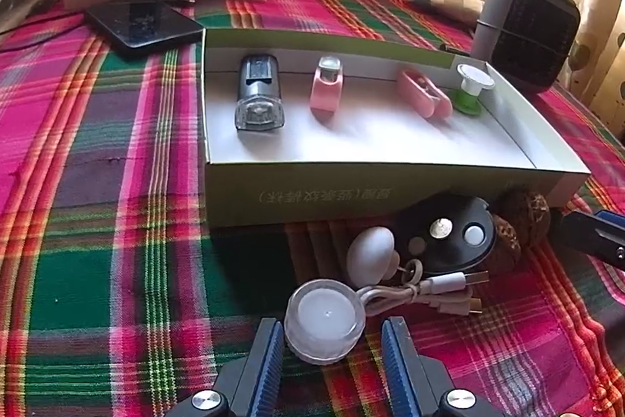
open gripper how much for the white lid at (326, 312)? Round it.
3 cm

